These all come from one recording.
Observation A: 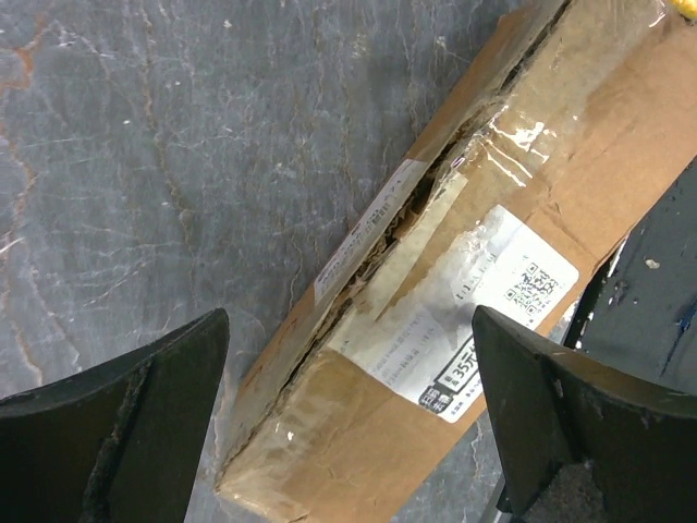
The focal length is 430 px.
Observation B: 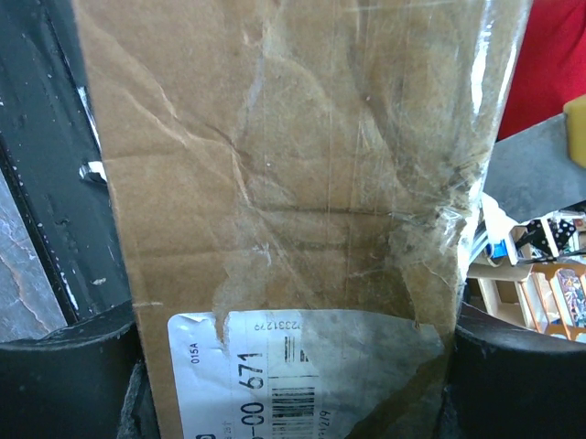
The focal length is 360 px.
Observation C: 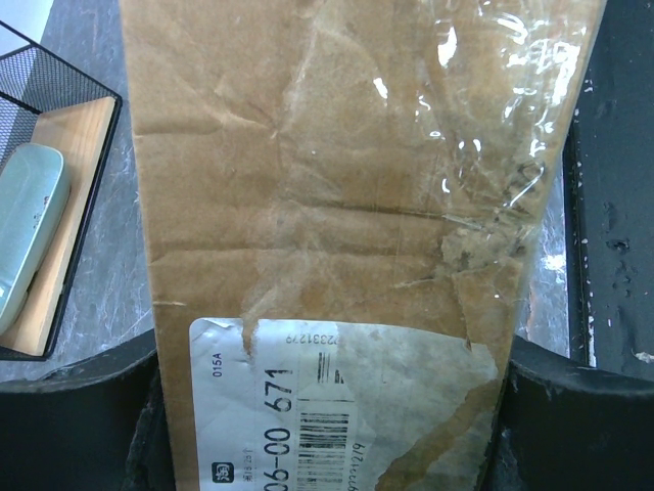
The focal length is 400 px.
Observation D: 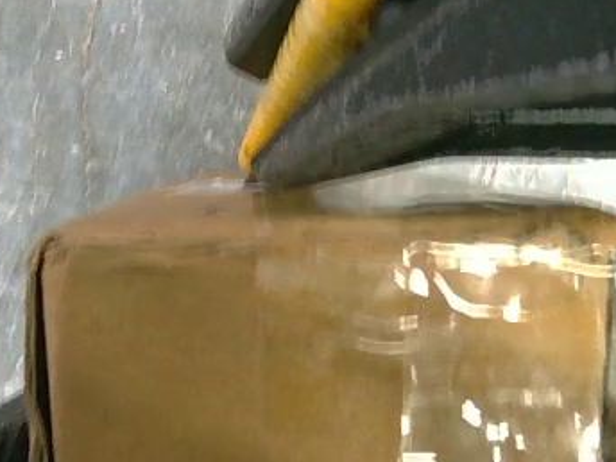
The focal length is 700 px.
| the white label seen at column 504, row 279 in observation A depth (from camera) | 15 cm |
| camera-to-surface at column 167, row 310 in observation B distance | 7 cm |
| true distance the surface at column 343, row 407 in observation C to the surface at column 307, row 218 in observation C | 4 cm |
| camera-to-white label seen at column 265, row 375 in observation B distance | 8 cm |
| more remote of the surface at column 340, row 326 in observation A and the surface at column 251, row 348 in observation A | the surface at column 251, row 348 in observation A |
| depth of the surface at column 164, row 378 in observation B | 7 cm |
